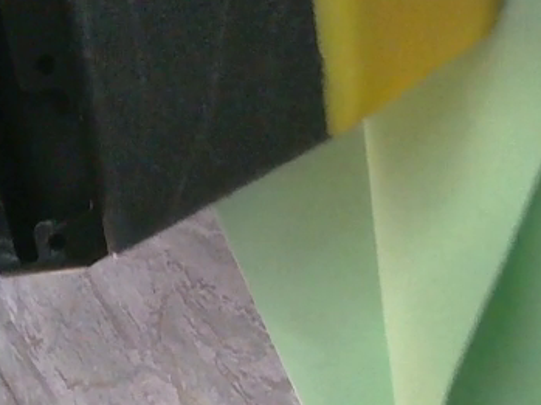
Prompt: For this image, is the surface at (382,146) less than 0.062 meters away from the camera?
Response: No

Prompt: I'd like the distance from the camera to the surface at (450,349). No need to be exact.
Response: Somewhere near 0.12 meters.

